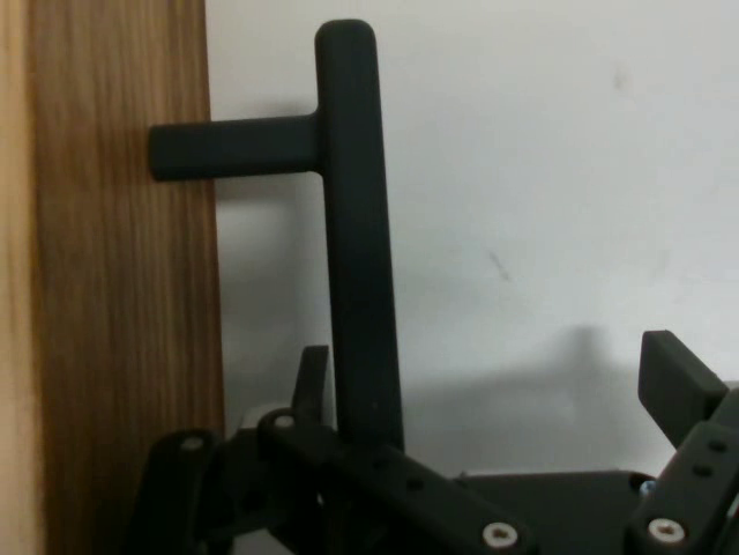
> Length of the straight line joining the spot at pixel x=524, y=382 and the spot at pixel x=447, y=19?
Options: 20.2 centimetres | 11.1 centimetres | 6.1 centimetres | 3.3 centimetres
11.1 centimetres
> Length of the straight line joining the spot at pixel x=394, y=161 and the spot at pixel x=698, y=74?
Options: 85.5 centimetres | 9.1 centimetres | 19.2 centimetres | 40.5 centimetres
9.1 centimetres
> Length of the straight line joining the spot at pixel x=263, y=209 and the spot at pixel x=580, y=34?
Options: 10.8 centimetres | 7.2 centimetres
10.8 centimetres
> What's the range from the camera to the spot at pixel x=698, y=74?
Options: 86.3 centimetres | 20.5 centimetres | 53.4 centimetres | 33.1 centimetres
20.5 centimetres
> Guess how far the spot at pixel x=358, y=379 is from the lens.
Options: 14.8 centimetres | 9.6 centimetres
14.8 centimetres
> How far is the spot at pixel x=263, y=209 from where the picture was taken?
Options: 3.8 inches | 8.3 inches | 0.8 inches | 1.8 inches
8.3 inches
